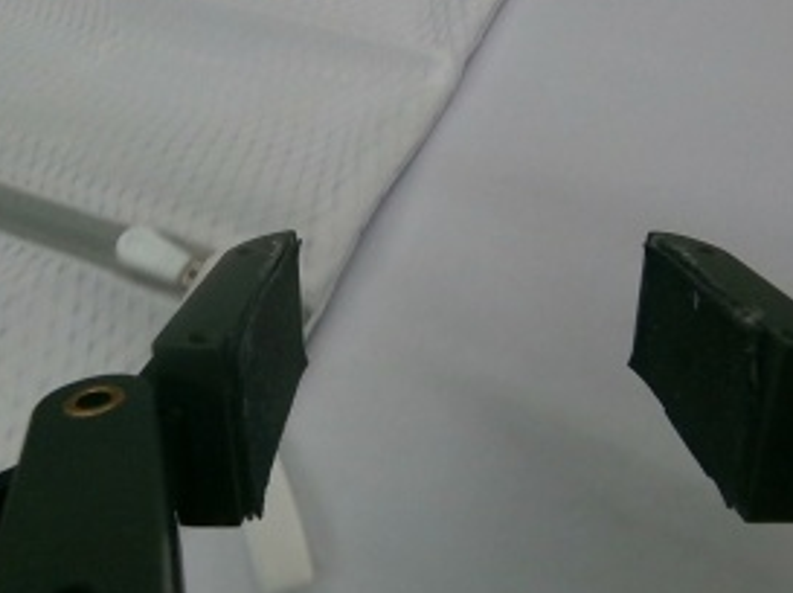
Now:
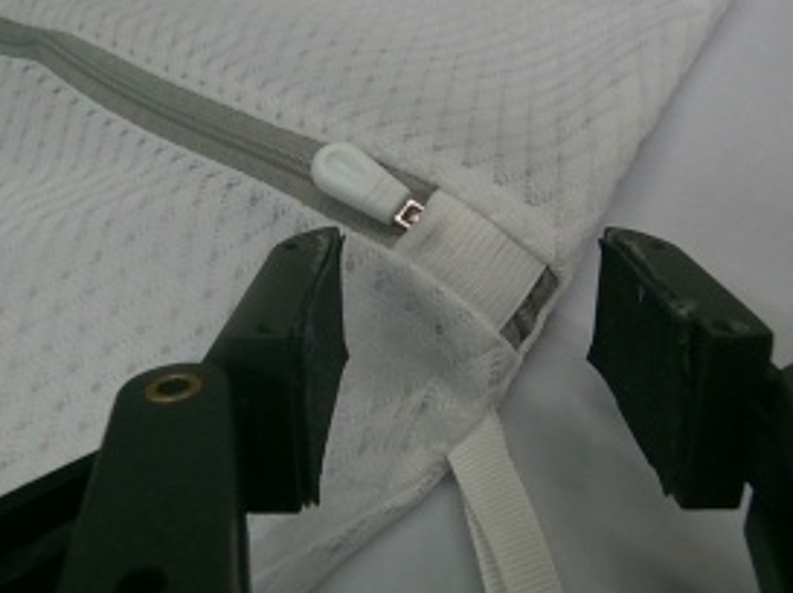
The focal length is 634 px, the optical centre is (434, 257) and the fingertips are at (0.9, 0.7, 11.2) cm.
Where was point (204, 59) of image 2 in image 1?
[44, 167]
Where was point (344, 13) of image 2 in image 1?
[163, 116]
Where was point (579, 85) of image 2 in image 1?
[334, 159]
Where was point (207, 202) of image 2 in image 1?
[44, 283]
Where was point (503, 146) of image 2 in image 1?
[269, 214]
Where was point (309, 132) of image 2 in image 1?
[122, 219]
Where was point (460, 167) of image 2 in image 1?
[232, 234]
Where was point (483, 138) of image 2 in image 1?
[253, 209]
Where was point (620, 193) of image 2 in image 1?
[362, 239]
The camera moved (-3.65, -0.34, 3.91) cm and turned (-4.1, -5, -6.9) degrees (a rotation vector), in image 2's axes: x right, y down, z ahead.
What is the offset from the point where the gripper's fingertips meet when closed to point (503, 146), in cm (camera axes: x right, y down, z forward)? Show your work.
Match in image 1: (269, 214)
Lens distortion: small
Without the rotation = (269, 214) rotated by (4.1, 5, 6.9) degrees = (335, 153)
Disparity in x = 335 - 503 = -168 px
Pixels from centre = 335 - 434 = -99 px
Depth = (focal length * move right - pixels from centre * move ahead) / disparity = (634 * (-3.65) - (-99) * 3.91) / (-168) = (-2314.1 - (-387.09)) / (-168) = -1927.01 / (-168) = 11.5 cm
Right of the camera = (x - centre x) * depth / focal length = (503 - 434) * 11.5 / 634 = 1.3 cm
Down from the camera = (y - centre y) * depth / focal length = (146 - 257) * 11.5 / 634 = -2.0 cm
From the fingertips = (right, down, depth) - fingertips = (1.3, -2.0, 11.5) - (0.9, 0.7, 11.2) = (0.4, -2.7, 0.3) cm
Is that point where the fingertips would close? no
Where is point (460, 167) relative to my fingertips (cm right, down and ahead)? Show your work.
Match in image 1: (232, 234)
Lens distortion: small
Without the rotation = (232, 234) rotated by (4.1, 5, 6.9) degrees = (297, 169)
Disparity in x = 297 - 460 = -163 px
Pixels from centre = 297 - 434 = -137 px
Depth = (focal length * move right - pixels from centre * move ahead) / disparity = (634 * (-3.65) - (-137) * 3.91) / (-163) = (-2314.1 - (-535.67)) / (-163) = -1778.43 / (-163) = 10.9 cm
Right of the camera = (x - centre x) * depth / focal length = (460 - 434) * 10.9 / 634 = 0.4 cm
Down from the camera = (y - centre y) * depth / focal length = (167 - 257) * 10.9 / 634 = -1.5 cm
From the fingertips = (right, down, depth) - fingertips = (0.4, -1.5, 10.9) - (0.9, 0.7, 11.2) = (-0.5, -2.2, -0.3) cm
Is that point where the fingertips would close? no
